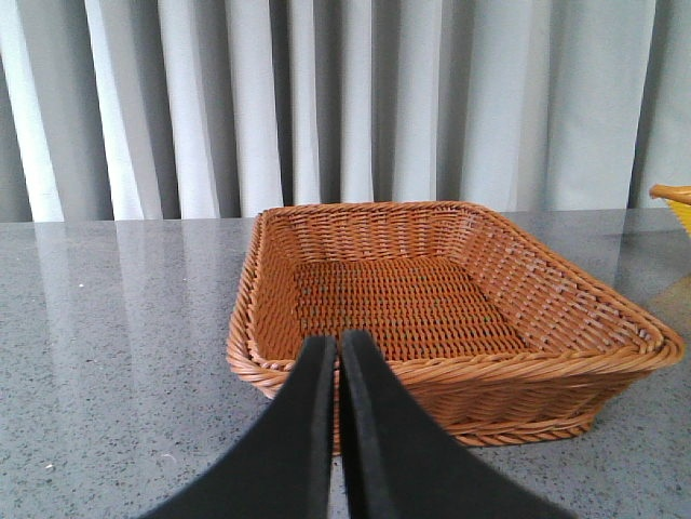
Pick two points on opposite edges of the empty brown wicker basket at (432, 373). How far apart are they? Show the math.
Real size ≈ 25.9 cm
Opposite edges: (243, 270), (657, 369)
Apparent size = sqrt((657 - 243)^2 + (369 - 270)^2) = 426 px
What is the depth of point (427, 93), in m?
0.702
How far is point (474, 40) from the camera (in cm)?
69.9
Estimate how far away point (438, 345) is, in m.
0.388
